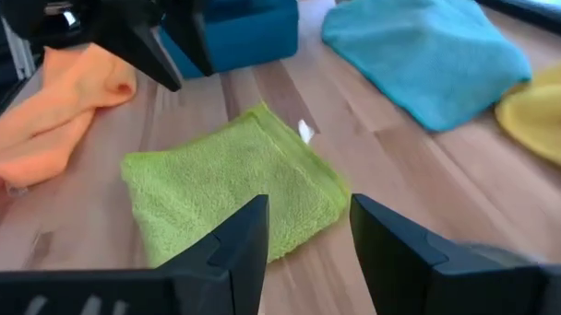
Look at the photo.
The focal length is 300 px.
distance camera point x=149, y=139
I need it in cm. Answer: Maybe 33.6 cm.
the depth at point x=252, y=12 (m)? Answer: The camera is 0.375 m from point x=252, y=12.
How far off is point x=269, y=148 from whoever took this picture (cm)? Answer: 27.8 cm or so.
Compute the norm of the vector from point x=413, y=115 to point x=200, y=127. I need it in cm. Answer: About 22.6 cm apart.
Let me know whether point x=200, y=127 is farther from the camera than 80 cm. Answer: No.
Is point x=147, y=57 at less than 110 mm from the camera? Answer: No.
